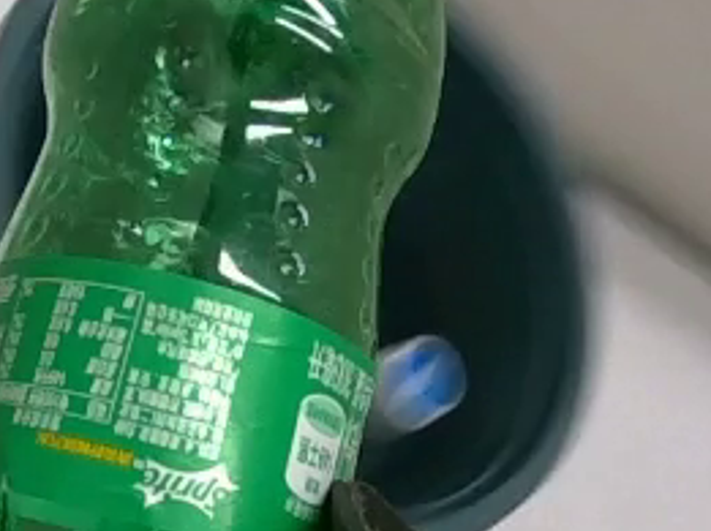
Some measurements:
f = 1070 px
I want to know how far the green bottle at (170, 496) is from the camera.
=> 13.1cm
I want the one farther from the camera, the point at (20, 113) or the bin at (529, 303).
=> The bin at (529, 303)
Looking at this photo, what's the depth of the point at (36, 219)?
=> 15.0cm
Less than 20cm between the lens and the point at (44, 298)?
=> Yes
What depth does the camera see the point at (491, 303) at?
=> 42.3cm
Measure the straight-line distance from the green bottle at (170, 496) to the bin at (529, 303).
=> 29.3cm
